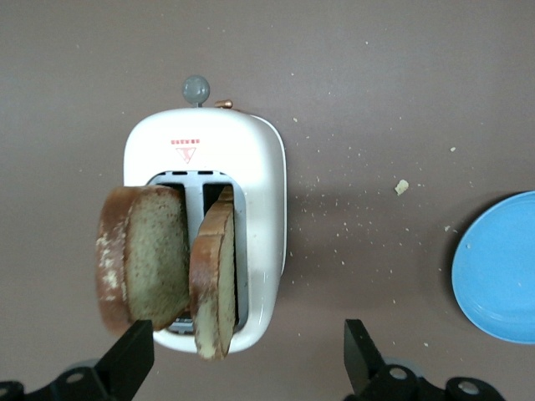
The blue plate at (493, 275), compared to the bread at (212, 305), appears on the right side in the image.
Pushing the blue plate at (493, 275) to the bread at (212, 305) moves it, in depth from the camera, closer
